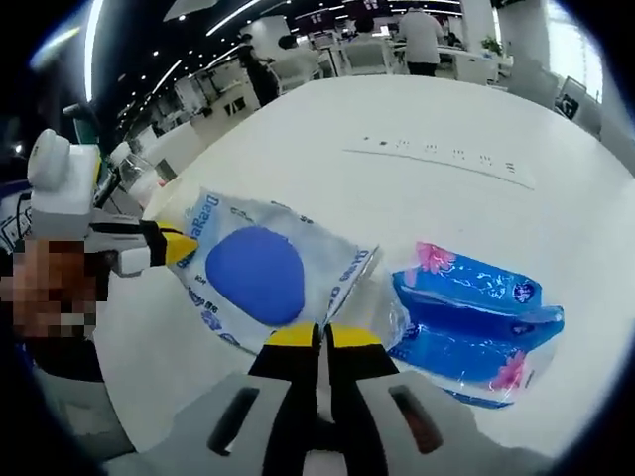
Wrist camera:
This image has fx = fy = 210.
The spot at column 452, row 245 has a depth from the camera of 159 mm.
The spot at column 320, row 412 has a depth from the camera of 108 mm.
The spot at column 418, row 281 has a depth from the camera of 111 mm.
